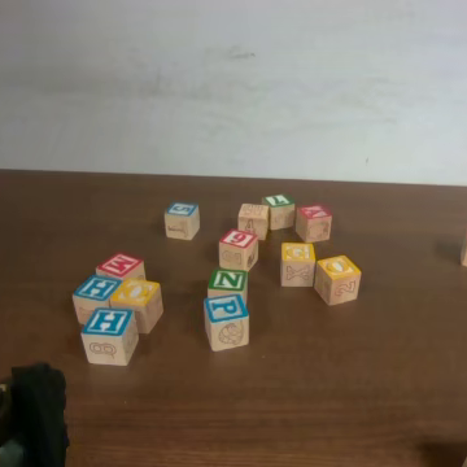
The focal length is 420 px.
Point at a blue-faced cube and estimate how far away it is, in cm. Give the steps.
Pixel: (108, 332)
Edges: (82, 337), (138, 337)
Size in pixels = 138 - 82 = 56 px
True size ~ 4.0 cm
Depth = focal length * true size / size in pixels = 420 * 4.0 / 56 = 30.0 cm
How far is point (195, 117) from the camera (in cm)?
58.2
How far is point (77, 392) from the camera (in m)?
0.291
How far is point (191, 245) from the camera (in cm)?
46.0
